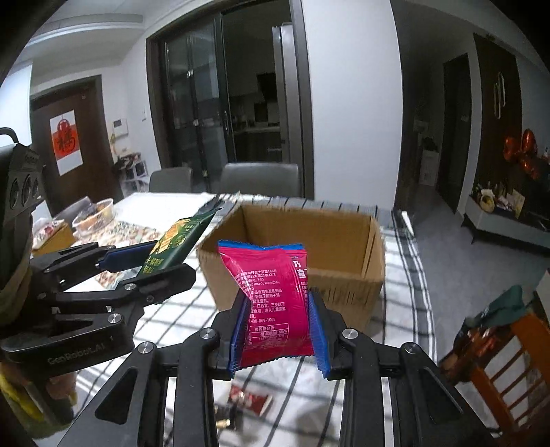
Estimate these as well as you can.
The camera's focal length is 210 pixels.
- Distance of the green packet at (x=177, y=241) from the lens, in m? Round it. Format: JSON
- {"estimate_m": 0.14}
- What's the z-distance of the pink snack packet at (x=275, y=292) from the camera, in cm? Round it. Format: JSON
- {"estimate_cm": 10}
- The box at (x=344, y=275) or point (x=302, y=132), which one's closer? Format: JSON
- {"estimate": "box at (x=344, y=275)"}
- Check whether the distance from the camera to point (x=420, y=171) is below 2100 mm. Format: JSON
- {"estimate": false}
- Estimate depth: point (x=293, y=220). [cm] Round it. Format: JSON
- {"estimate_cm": 36}
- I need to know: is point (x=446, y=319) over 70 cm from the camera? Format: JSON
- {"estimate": true}
